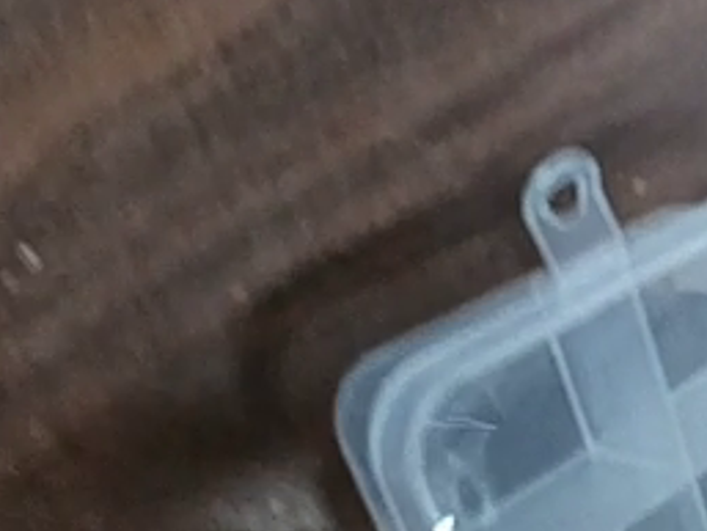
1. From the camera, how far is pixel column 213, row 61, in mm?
I'd estimate 98 mm.
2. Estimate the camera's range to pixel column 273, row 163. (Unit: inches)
The depth is 4.0 in.
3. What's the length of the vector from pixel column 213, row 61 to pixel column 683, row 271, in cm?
Roughly 6.3 cm.
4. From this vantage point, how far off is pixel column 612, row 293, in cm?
It's roughly 10.6 cm from the lens.
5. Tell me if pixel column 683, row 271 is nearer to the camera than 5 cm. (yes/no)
No.
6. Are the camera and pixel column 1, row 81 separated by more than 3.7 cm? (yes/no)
Yes.
